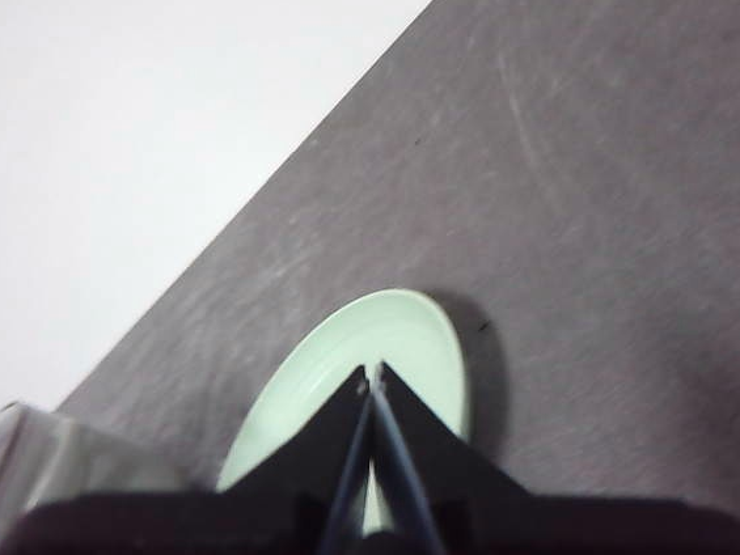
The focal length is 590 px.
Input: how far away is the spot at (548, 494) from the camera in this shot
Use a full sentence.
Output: The camera sees the spot at (548, 494) at a depth of 230 mm.
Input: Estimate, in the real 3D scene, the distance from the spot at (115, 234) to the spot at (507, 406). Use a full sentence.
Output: In the real scene, the spot at (115, 234) and the spot at (507, 406) are separated by 745 mm, point to point.
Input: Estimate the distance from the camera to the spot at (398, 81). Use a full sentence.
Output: The distance between the lens and the spot at (398, 81) is 634 mm.
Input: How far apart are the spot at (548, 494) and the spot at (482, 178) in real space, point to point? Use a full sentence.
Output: Measured point to point, the spot at (548, 494) and the spot at (482, 178) are 221 mm apart.
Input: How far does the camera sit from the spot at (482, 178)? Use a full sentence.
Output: Measured from the camera, the spot at (482, 178) is 392 mm away.
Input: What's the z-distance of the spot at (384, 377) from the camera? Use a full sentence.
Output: The range from the camera to the spot at (384, 377) is 123 mm.
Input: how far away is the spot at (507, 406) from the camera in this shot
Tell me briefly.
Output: The spot at (507, 406) sits 268 mm from the camera.
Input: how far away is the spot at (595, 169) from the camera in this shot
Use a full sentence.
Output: The picture puts the spot at (595, 169) at a depth of 311 mm.
